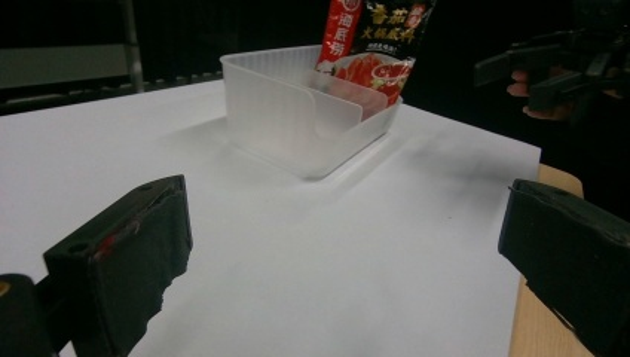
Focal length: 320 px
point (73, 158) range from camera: 30 cm
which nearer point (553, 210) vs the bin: point (553, 210)
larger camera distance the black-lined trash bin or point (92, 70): not visible
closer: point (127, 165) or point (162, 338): point (162, 338)
